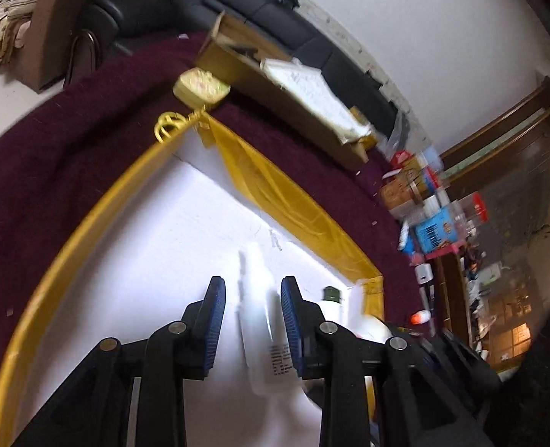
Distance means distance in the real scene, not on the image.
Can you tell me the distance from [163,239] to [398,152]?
59.34 inches

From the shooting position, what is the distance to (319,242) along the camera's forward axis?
0.673ft

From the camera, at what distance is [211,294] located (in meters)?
0.099

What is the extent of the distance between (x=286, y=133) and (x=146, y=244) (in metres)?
0.236

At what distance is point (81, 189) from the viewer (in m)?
0.099

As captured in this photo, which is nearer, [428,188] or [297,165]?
[297,165]

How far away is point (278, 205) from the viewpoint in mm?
182

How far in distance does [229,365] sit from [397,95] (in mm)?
1848

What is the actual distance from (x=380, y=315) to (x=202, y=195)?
0.192m

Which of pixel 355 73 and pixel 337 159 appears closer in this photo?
pixel 337 159

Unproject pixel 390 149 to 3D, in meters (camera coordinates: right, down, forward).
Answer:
(0.733, -0.458, 1.295)

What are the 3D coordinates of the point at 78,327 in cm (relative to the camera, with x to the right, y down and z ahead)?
(-9.2, 5.0, 7.4)

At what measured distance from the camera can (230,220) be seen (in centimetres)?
16.8

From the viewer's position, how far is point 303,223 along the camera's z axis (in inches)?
7.61

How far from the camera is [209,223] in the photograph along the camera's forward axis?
155 millimetres

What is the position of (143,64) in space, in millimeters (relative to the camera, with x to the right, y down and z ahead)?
(-125, -159, 165)

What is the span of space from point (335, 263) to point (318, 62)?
132.8 cm

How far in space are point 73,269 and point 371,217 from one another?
1.342 feet

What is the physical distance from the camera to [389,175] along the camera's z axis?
52.5cm

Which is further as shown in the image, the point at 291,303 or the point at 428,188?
the point at 428,188

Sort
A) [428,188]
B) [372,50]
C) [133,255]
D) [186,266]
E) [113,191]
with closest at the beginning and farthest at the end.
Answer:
[113,191], [133,255], [186,266], [428,188], [372,50]

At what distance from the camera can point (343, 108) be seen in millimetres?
404

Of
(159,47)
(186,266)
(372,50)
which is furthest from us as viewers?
(372,50)
